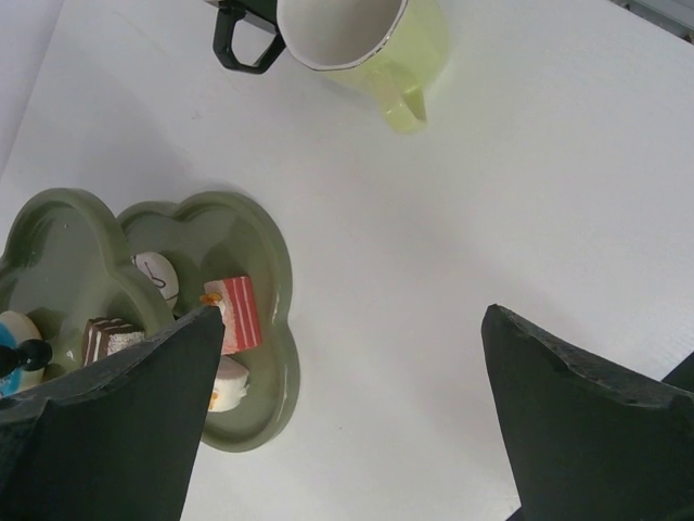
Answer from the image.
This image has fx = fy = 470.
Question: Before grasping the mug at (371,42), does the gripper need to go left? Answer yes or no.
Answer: no

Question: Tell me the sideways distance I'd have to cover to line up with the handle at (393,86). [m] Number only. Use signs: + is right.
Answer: 0.022

